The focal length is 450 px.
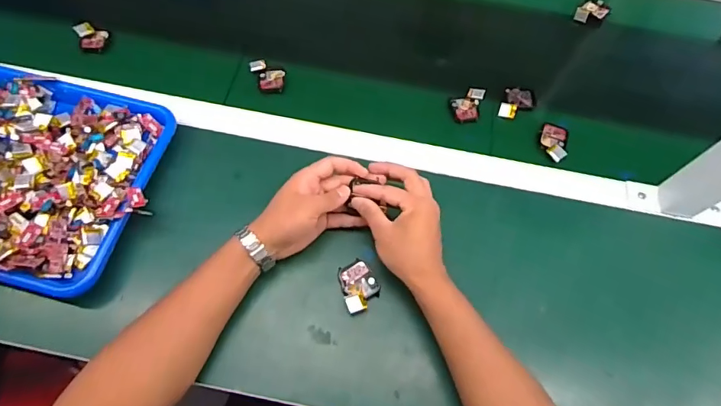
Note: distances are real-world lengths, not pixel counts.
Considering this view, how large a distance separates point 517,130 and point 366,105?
0.684 ft

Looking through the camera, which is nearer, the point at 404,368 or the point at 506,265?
the point at 404,368

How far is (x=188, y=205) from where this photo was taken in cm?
56.0

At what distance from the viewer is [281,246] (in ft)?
1.54

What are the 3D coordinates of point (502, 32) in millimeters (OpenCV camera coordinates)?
(374, -450, 1178)

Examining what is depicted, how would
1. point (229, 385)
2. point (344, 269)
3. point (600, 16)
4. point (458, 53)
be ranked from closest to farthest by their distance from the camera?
point (229, 385), point (344, 269), point (600, 16), point (458, 53)

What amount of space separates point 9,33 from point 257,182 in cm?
58.6

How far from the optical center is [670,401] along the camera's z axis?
466mm

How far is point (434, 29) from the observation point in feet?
4.02

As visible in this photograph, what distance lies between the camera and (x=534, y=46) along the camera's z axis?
1131 millimetres

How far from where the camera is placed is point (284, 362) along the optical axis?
467 mm

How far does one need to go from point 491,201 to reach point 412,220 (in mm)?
148

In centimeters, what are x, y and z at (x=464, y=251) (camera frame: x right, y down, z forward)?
(12.9, 6.0, 55.1)

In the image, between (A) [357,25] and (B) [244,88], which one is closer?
(B) [244,88]

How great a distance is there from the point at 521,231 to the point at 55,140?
22.25 inches

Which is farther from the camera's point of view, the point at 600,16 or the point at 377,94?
the point at 600,16

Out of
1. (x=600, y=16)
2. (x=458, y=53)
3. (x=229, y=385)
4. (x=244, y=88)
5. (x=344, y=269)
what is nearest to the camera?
(x=229, y=385)

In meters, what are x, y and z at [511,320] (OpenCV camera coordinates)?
(0.179, 0.140, 0.531)

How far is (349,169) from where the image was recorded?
0.49 metres

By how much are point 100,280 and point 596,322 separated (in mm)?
554

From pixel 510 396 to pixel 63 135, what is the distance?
57.0cm

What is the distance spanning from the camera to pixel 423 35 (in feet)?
4.07

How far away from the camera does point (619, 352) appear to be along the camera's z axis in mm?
488
